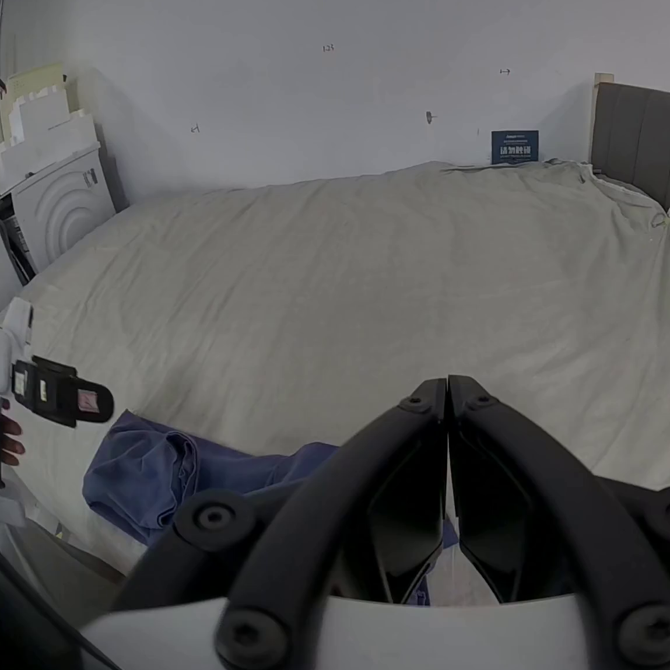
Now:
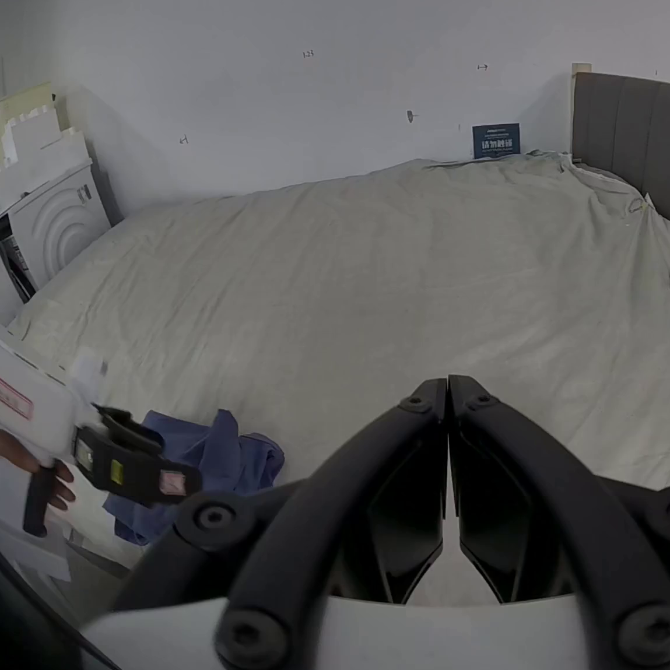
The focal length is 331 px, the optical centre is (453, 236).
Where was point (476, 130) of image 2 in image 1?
[494, 135]
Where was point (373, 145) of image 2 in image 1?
[390, 145]
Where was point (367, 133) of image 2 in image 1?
[384, 132]
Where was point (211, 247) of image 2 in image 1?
[220, 240]
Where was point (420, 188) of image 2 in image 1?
[438, 191]
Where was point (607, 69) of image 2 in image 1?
[629, 81]
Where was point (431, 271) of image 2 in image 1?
[454, 278]
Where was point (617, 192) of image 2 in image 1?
[639, 205]
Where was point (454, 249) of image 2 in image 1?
[477, 256]
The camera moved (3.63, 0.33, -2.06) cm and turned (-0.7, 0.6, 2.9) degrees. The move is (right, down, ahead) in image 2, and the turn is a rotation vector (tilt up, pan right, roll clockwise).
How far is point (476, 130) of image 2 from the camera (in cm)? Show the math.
Match in image 1: (494, 135)
Lens distortion: small
Without the rotation = (494, 135) rotated by (0.7, -0.6, -2.9) degrees = (485, 129)
Shift in x = 485 − 476 = 9 px, too small to triangulate
Depth ≈ 118.4 cm
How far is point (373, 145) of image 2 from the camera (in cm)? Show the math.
Match in image 1: (390, 145)
Lens distortion: small
Without the rotation = (390, 145) rotated by (0.7, -0.6, -2.9) degrees = (382, 144)
Shift in x = 382 − 373 = 9 px, too small to triangulate
Depth ≈ 117.3 cm
